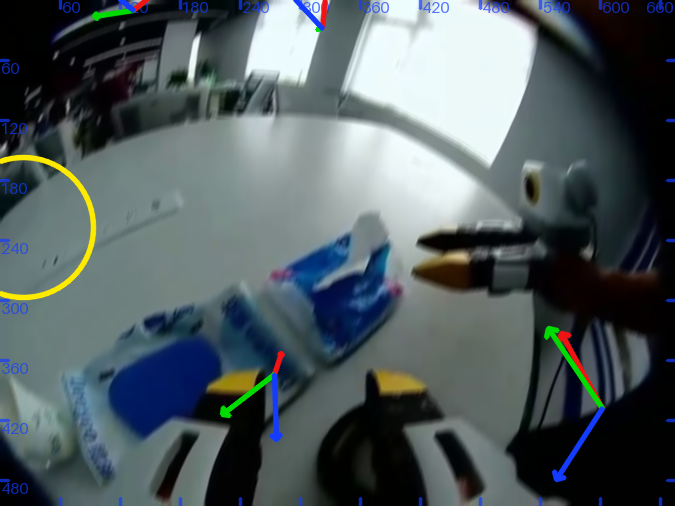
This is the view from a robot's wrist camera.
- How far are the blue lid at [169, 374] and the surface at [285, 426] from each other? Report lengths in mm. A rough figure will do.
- 110 millimeters
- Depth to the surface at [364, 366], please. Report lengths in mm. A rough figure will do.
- 202 millimeters
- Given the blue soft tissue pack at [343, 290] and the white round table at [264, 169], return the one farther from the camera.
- the white round table
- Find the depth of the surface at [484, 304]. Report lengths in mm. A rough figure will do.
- 294 millimeters
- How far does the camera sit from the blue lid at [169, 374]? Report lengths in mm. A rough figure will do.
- 141 millimeters
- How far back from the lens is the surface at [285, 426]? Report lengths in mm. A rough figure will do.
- 152 millimeters
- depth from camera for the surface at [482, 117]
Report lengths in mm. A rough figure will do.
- 1198 millimeters
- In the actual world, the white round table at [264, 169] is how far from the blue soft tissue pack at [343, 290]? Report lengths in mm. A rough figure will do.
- 322 millimeters
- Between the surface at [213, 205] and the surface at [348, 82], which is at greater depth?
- the surface at [348, 82]
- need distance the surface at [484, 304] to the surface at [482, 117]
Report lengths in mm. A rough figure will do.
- 1899 millimeters
